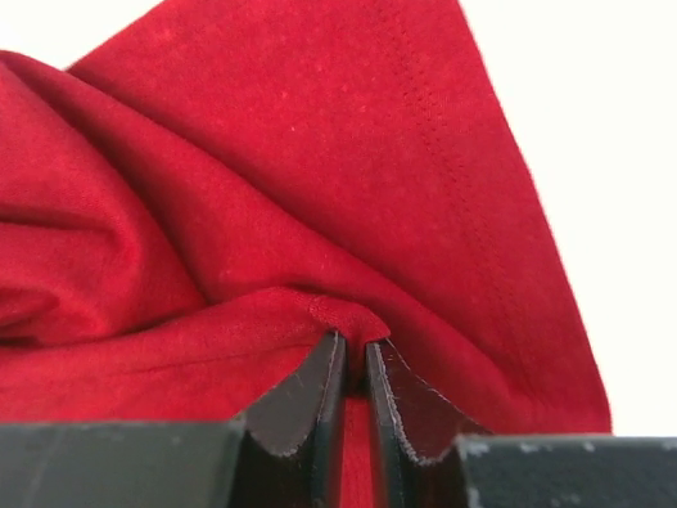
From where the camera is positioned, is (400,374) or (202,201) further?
(202,201)

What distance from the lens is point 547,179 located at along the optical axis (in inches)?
5.76

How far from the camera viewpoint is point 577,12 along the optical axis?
5.44 inches

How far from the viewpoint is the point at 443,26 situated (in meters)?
0.144

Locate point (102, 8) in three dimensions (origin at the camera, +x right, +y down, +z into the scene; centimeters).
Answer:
(-7.7, -8.0, 17.0)

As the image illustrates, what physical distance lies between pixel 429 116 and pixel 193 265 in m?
0.085

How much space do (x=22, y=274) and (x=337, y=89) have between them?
0.349 ft

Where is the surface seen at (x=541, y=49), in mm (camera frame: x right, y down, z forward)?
(57, -57, 142)

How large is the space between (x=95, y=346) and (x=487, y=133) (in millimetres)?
133

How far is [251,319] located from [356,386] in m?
0.037

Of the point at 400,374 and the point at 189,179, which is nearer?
the point at 400,374

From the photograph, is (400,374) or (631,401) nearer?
(400,374)

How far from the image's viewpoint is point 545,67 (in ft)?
0.466

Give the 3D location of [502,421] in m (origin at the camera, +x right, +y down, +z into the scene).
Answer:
(0.050, 0.050, 0.148)

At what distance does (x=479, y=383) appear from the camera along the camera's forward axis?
147mm

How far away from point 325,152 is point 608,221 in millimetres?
86

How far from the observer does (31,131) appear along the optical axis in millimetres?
151

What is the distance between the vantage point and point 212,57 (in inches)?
6.25

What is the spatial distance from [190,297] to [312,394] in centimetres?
8.0

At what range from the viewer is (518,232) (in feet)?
0.479

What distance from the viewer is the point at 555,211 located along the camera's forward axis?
0.147 m
